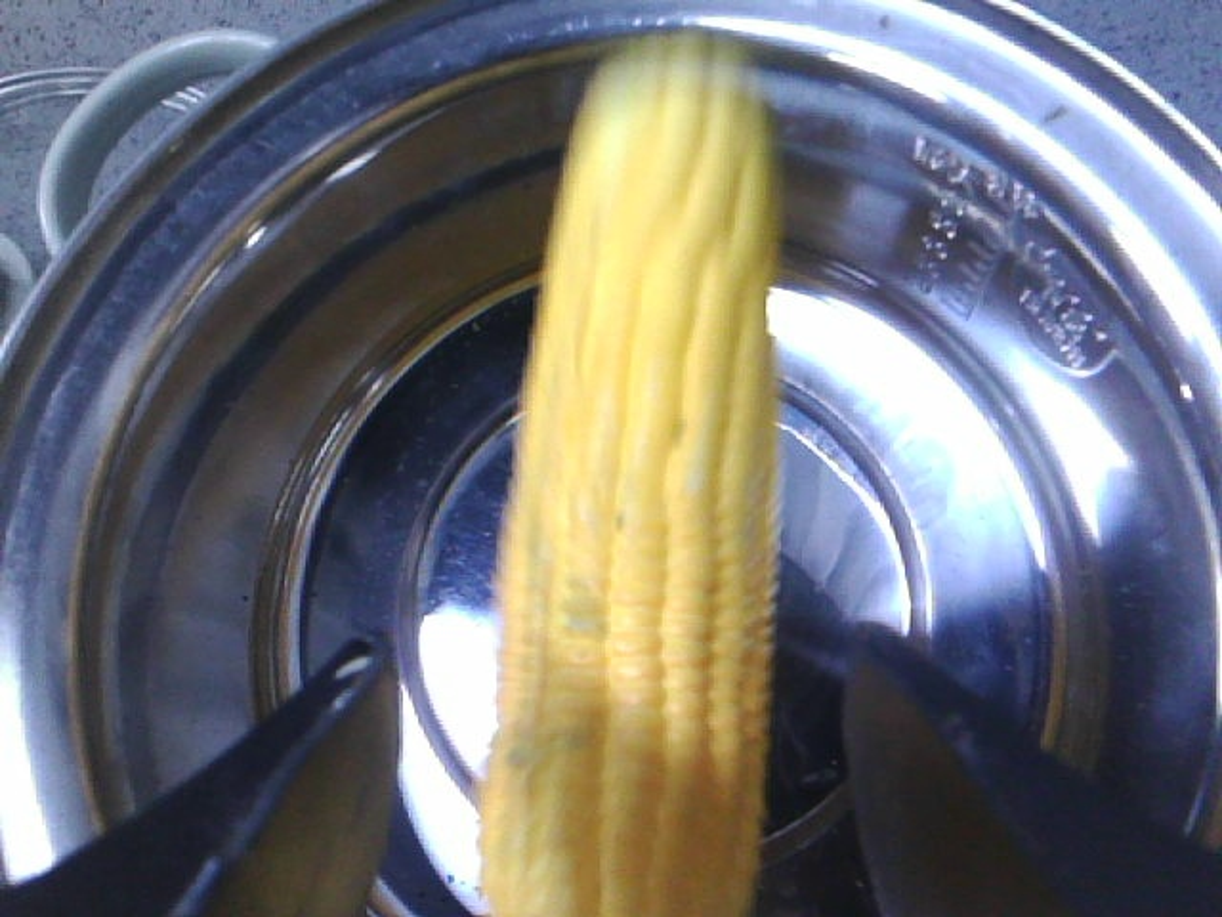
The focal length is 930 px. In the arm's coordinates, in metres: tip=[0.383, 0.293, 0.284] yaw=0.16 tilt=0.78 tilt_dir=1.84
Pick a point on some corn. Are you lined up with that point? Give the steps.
Corn: pixel (621, 793)
Where the gripper would land if lowered vertically: (633, 706)
Offset right in the image ≈ -0.002 m
Offset up in the image ≈ -0.012 m
Image right, in the arm's axes = (cos(yaw), sin(yaw)) = (cos(0.16), sin(0.16)) = (0.987, 0.159)
Image up, in the arm's axes = (-sin(yaw), cos(yaw)) = (-0.159, 0.987)
Move = offset right × image right + offset up × image up = -0.002 × (0.987, 0.159) + (-0.012) × (-0.159, 0.987) = (0.000, -0.012) m
New position = tip + move = (0.383, 0.293) + (0.000, -0.012) = (0.383, 0.281) m
Distance to move = √(0.000² + (-0.012)²) = 0.012 m
Lined up (within 0.02 m)? 0.012 < 0.02, so yes
